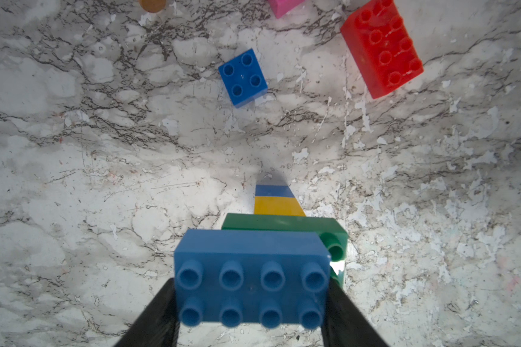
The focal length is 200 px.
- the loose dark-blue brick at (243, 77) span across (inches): 1.2
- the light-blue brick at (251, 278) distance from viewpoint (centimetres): 8.0
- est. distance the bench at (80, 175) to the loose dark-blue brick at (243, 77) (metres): 0.189
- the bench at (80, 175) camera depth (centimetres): 20.7
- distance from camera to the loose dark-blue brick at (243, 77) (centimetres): 16.1
